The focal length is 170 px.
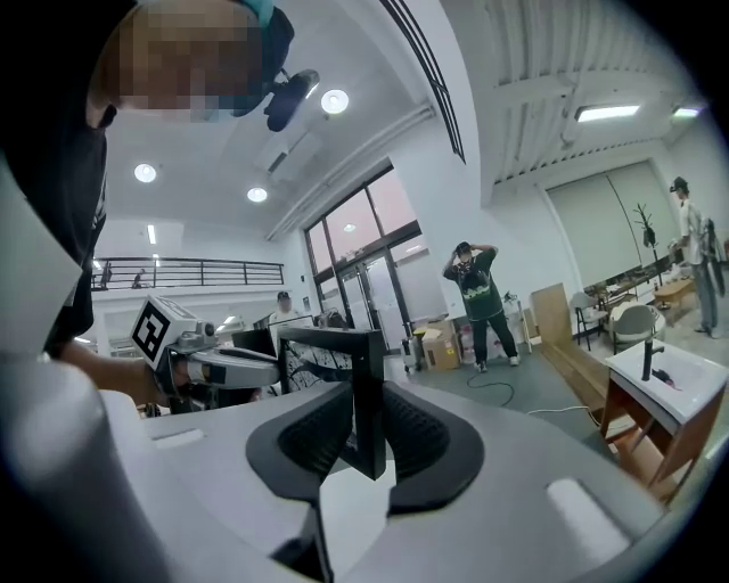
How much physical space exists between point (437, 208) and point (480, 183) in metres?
1.054

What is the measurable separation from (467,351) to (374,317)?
2.255 metres

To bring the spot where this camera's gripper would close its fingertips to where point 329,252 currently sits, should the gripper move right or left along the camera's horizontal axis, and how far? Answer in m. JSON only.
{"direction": "left", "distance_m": 1.026}

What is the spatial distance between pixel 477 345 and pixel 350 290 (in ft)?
10.508

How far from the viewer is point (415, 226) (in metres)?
3.332

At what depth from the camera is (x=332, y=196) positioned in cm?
408.7

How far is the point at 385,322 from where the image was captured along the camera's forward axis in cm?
397.2

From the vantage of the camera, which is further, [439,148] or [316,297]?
[316,297]

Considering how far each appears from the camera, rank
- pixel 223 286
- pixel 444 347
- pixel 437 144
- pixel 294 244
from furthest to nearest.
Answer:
pixel 294 244 > pixel 223 286 > pixel 437 144 > pixel 444 347

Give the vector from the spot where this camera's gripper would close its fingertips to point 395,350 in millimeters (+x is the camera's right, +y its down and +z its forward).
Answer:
(682, 1156, 3761)

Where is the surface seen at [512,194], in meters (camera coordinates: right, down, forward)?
(2.413, -1.724, 2.106)

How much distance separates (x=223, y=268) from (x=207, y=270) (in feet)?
1.485

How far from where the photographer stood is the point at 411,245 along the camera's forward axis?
3.492 meters

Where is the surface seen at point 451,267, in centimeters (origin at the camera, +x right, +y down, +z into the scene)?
(106.3, -38.5, 201.8)

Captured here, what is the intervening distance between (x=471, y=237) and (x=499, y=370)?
6.931 feet

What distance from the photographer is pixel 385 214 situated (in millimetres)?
3731

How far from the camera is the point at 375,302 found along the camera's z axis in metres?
4.079

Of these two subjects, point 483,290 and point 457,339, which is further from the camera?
point 457,339

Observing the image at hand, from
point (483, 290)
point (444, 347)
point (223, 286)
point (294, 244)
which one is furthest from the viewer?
point (294, 244)

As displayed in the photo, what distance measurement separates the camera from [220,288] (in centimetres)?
370.4

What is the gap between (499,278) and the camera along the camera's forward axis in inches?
93.57

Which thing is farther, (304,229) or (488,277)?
(304,229)

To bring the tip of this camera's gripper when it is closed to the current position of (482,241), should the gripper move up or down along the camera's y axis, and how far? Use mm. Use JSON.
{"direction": "up", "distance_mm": 983}

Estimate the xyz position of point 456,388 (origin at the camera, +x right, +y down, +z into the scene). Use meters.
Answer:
(1.024, 1.042, 1.716)

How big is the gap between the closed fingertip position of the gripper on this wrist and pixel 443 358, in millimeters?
2622

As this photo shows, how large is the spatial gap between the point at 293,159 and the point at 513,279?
5.071 metres

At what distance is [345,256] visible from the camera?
4.365m
